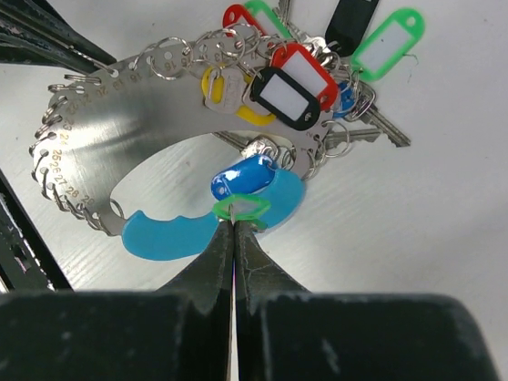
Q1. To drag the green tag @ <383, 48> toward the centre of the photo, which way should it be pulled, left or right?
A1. left

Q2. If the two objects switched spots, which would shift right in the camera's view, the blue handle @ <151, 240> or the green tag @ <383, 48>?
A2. the blue handle

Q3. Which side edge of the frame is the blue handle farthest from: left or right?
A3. right

